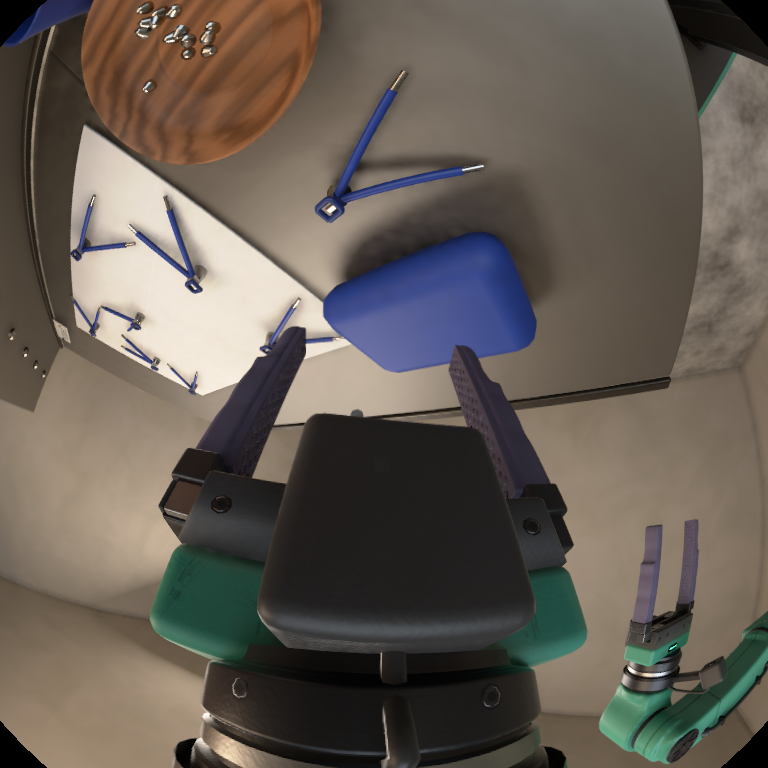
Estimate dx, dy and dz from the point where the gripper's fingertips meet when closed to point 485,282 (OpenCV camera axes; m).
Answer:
(0.087, -0.065, 0.070)

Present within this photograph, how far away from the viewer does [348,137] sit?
186 millimetres

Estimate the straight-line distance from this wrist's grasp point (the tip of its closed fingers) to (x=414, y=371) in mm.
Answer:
363

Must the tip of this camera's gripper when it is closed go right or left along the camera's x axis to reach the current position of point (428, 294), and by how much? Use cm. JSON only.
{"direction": "right", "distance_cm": 4.2}

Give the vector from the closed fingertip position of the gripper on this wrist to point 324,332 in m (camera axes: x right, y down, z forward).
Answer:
(-0.086, -0.057, 0.279)

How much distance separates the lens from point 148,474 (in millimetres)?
1829

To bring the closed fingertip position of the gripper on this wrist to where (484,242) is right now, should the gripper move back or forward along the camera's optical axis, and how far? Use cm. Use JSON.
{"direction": "forward", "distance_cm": 5.9}

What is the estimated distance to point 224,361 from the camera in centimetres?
60.2

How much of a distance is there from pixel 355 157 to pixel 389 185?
0.119 ft

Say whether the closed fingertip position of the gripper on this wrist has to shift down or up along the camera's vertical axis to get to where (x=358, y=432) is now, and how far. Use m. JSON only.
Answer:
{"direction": "down", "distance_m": 0.027}

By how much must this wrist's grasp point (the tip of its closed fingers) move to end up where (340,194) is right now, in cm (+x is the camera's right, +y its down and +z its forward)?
(-3.3, -13.7, 5.2)

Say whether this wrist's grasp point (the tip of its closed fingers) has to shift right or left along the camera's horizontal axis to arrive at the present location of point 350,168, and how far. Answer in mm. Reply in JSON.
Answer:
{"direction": "left", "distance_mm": 24}

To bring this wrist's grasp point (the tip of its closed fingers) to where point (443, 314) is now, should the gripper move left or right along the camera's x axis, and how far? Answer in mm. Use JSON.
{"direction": "right", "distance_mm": 59}

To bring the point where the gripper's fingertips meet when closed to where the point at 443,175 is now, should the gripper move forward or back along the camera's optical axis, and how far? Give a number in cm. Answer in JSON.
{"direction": "forward", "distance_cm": 3.1}

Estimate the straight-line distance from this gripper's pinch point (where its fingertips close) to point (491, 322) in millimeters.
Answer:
161

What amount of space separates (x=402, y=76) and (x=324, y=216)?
13.4 centimetres

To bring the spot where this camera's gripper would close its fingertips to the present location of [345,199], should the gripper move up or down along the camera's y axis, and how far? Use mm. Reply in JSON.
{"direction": "up", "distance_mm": 134}

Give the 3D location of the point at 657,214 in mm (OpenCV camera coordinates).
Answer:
(247, -153, 169)

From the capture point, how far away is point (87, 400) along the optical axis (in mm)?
1512

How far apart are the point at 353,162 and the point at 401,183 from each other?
0.042 m
